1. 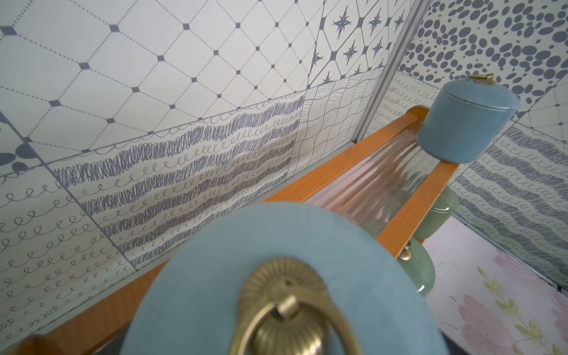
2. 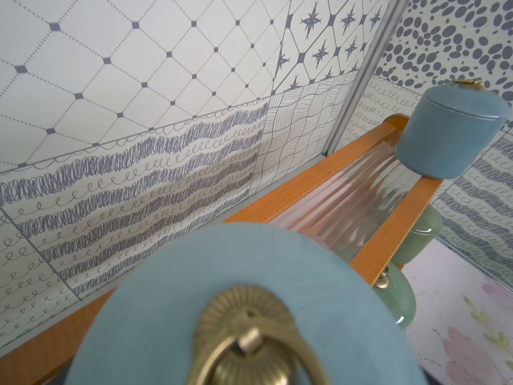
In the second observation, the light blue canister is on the right.
